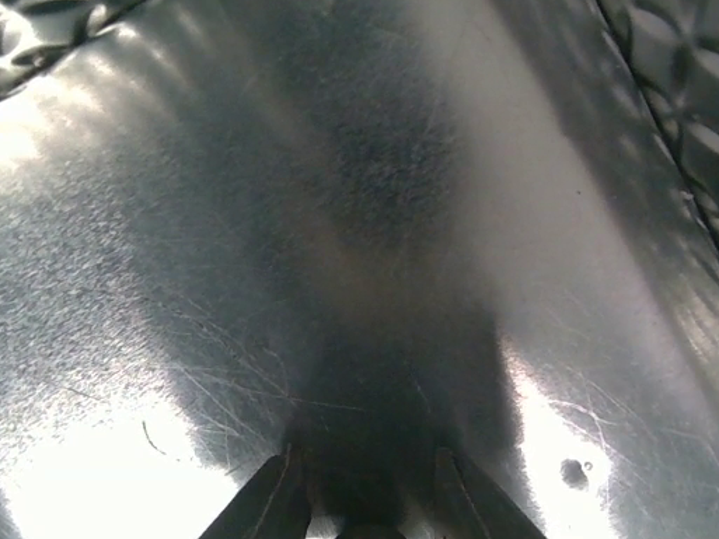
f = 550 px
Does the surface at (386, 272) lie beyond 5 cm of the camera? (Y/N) Y
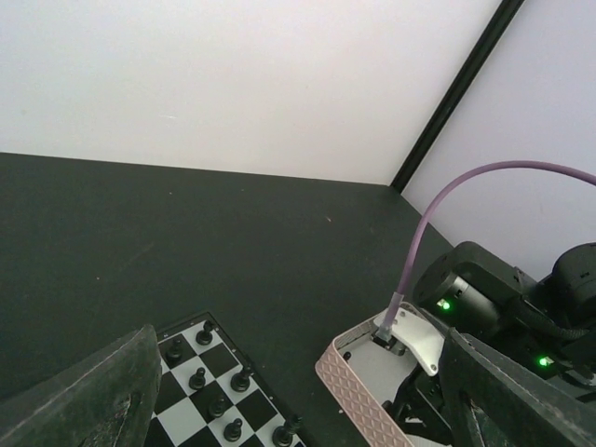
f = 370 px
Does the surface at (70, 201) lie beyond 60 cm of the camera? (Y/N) N
